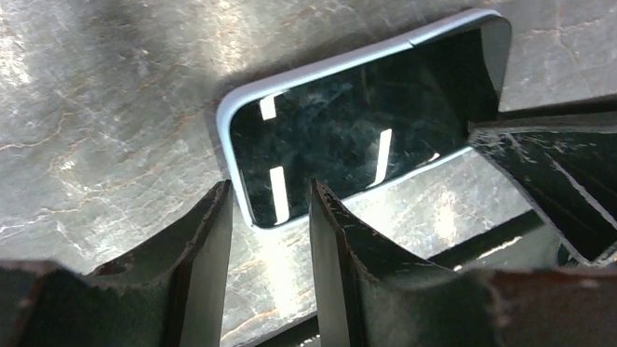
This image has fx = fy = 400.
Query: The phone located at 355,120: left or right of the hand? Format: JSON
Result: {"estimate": "right"}
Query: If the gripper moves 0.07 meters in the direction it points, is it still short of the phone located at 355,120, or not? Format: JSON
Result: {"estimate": false}
